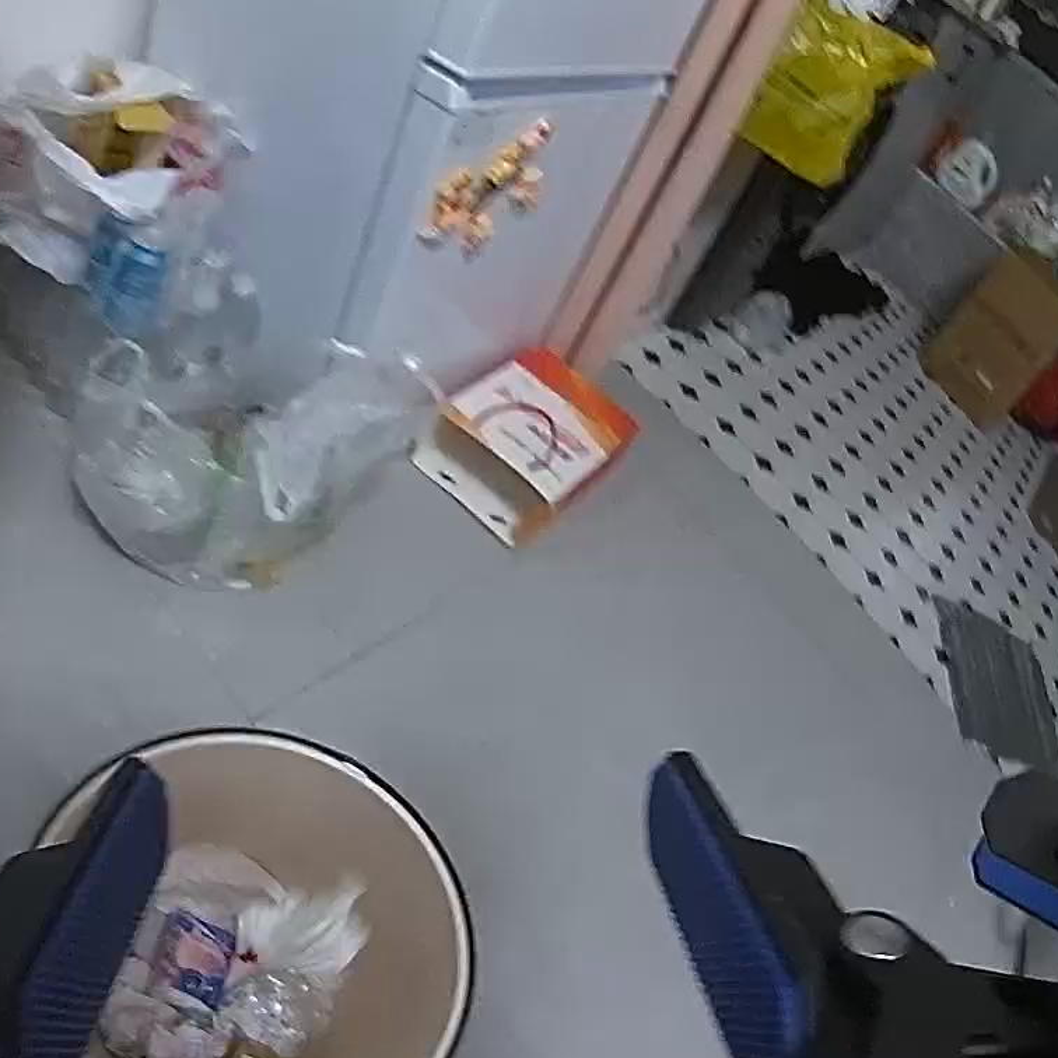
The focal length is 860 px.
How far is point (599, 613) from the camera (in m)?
1.147
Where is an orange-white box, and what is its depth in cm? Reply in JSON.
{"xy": [531, 433], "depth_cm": 115.6}
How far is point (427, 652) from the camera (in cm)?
103.1
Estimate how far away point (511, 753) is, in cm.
98.1
